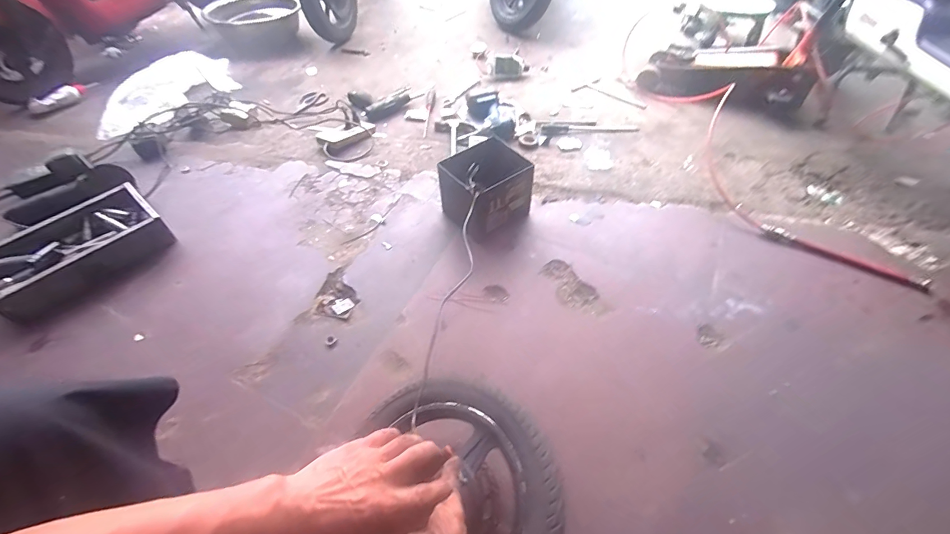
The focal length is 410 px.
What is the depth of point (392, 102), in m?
1.479
